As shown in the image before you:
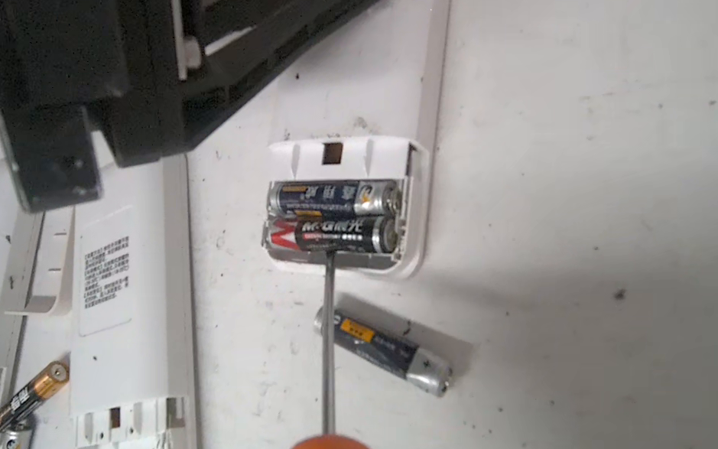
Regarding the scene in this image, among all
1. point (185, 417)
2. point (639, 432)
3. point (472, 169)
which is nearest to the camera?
point (639, 432)

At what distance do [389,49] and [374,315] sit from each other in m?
0.074

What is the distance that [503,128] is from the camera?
149mm

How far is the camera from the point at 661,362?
0.121 m

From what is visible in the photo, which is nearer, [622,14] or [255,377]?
[622,14]

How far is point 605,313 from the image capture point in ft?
0.421

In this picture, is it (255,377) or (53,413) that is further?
(53,413)

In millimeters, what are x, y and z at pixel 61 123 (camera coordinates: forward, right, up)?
(84, -50, 16)

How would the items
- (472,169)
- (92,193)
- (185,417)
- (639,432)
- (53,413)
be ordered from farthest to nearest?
1. (53,413)
2. (185,417)
3. (472,169)
4. (639,432)
5. (92,193)

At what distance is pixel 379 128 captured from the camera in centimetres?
14.9

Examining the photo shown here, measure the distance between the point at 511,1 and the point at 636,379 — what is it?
0.103 m

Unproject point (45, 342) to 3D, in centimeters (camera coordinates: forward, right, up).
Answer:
(22.6, -14.2, -5.0)

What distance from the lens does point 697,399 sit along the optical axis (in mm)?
117

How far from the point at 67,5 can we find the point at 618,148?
0.125 m

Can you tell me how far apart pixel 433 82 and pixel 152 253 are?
112mm

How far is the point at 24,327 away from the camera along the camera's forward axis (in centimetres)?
23.5

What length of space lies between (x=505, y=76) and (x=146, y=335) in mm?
140

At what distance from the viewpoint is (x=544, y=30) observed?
0.149 meters

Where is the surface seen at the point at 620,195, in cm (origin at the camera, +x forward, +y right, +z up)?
(13.2, 6.5, 0.7)

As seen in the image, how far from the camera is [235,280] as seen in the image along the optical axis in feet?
0.599

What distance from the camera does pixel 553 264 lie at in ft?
0.446

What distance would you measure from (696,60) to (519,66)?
1.64 inches
